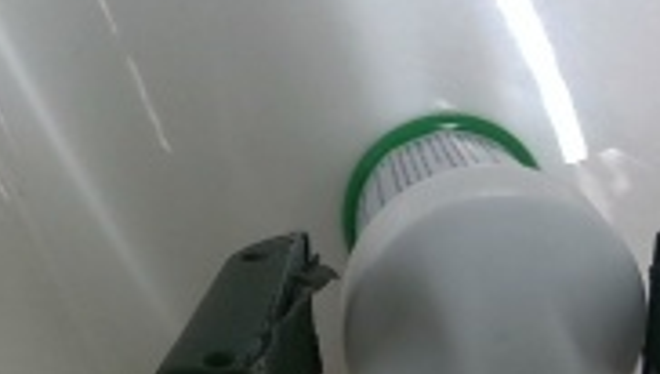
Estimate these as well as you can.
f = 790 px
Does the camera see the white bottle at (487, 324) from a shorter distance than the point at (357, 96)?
yes
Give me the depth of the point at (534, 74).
147 mm
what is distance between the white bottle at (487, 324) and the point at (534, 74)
73 mm
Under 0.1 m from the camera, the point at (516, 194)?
yes
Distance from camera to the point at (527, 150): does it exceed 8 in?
no
